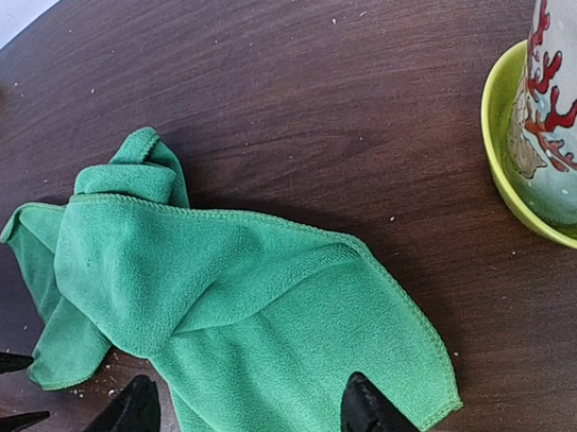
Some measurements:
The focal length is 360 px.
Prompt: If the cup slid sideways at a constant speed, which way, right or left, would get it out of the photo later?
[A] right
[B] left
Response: B

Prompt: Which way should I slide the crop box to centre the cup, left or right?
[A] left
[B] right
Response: B

